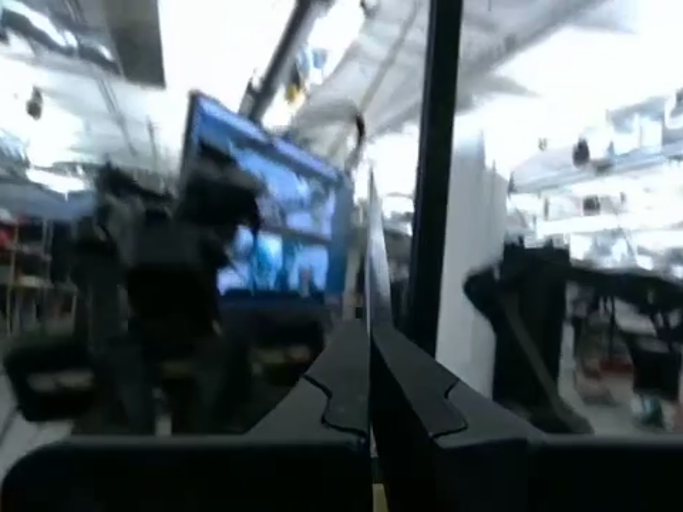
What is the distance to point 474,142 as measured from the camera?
12.883ft

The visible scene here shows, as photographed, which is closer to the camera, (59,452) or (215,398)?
(59,452)

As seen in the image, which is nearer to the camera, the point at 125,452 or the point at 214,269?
the point at 125,452

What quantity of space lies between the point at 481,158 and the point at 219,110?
3383 millimetres

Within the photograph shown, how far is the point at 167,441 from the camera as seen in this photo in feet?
0.116

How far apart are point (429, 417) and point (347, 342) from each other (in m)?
0.030

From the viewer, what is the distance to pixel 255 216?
1.172ft

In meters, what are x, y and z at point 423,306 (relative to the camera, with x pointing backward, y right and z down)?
(-0.563, 0.098, 0.061)

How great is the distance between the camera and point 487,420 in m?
0.062

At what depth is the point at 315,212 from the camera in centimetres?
120.6

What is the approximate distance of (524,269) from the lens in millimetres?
715

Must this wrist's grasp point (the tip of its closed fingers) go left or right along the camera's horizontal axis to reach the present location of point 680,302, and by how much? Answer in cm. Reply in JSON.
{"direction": "right", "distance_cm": 38.6}

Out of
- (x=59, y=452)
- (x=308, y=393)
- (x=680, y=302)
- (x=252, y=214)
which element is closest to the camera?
(x=59, y=452)

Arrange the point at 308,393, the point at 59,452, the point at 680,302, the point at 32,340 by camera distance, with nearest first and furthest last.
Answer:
the point at 59,452 → the point at 308,393 → the point at 32,340 → the point at 680,302

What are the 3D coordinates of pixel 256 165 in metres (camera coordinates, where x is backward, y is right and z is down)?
(-1.010, -0.188, -0.199)

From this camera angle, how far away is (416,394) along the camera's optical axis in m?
0.070

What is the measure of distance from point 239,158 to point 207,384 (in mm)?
761

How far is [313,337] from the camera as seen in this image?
292 mm

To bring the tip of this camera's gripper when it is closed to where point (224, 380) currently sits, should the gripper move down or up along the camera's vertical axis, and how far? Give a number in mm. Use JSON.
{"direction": "down", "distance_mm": 57}

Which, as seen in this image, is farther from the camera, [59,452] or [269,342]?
[269,342]

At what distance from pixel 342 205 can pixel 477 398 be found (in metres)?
1.245

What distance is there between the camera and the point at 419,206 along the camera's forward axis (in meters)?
0.569

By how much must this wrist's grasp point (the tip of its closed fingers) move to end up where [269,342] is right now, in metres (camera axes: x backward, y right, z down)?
(-0.183, -0.053, 0.035)

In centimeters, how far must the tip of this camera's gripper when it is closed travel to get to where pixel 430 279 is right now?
46.8

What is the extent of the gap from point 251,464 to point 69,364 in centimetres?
28.5

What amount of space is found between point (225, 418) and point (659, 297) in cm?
53.4

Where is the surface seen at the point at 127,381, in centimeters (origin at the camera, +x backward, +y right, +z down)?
(-27.3, -13.0, 7.7)
